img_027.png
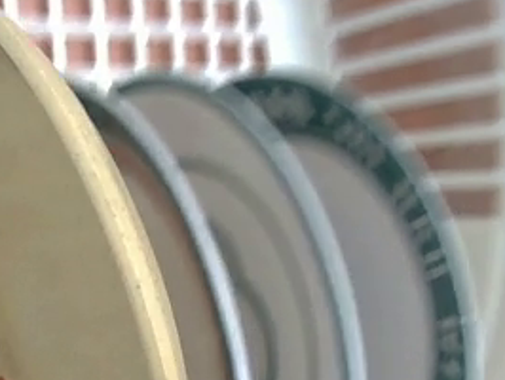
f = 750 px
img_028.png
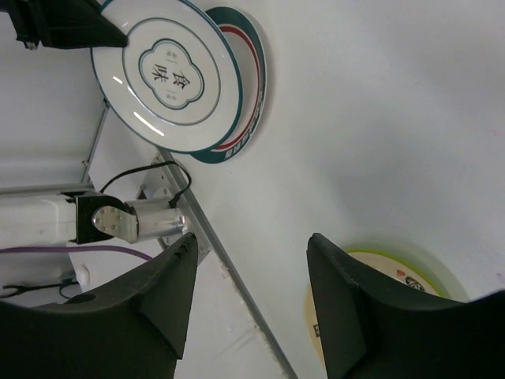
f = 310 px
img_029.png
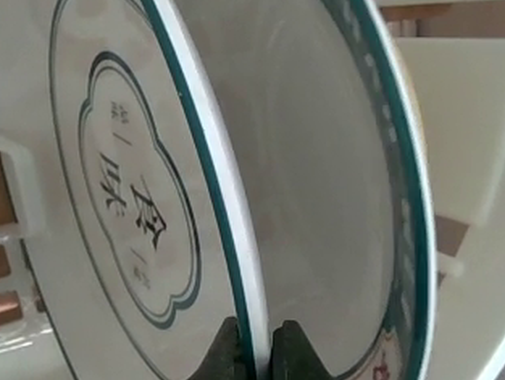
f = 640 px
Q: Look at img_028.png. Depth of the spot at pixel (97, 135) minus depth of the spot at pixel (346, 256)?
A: Subtracting the depth of the spot at pixel (346, 256) from that of the spot at pixel (97, 135) gives 59.6 cm.
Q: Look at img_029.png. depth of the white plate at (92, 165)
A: From the lens, the white plate at (92, 165) is about 21.8 cm away.
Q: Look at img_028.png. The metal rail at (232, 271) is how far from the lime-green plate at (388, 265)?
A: Straight-line distance, the lime-green plate at (388, 265) to the metal rail at (232, 271): 22.6 cm.
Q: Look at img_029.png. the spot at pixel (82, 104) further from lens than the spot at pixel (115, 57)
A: Yep
